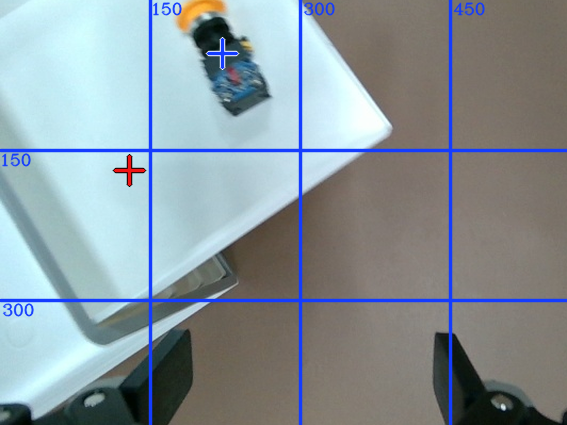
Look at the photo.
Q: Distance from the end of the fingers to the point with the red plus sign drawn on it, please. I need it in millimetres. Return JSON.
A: {"estimate_mm": 225}
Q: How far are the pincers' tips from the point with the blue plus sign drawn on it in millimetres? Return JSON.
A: {"estimate_mm": 214}
